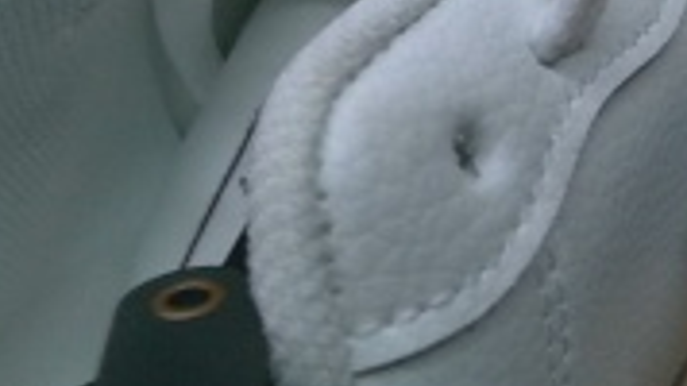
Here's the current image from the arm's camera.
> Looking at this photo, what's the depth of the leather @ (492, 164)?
72 millimeters
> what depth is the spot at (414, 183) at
69 millimeters
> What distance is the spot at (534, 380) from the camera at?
74 millimeters
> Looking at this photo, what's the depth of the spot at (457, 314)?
68 millimeters
